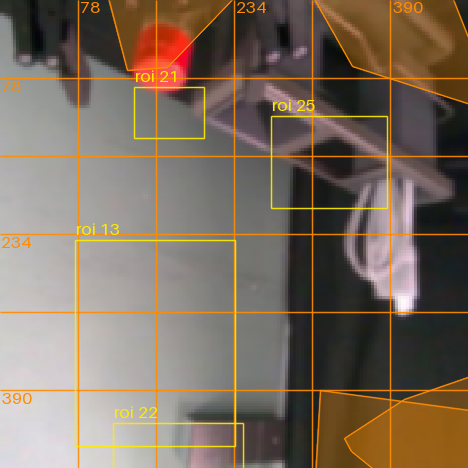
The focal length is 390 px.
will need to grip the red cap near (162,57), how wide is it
3 centimetres
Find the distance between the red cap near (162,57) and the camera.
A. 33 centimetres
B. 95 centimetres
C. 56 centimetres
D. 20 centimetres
D
